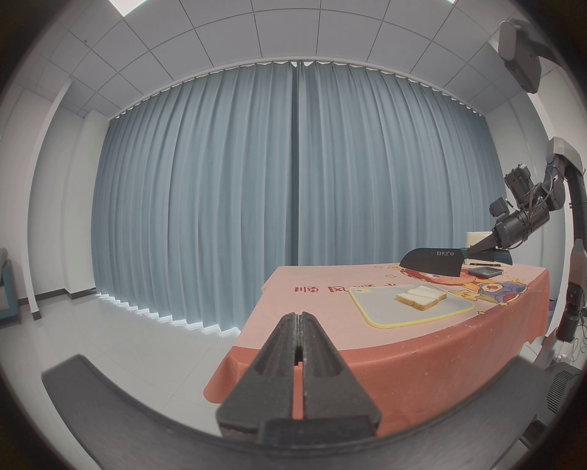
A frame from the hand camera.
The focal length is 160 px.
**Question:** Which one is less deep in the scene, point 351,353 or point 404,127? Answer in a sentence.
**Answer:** Pretty sure it's point 351,353.

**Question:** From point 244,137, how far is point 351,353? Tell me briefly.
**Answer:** 151.4 cm or so.

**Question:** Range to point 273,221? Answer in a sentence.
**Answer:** The camera is 121.4 cm from point 273,221.

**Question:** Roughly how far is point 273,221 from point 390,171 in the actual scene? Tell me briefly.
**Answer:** 109.0 cm

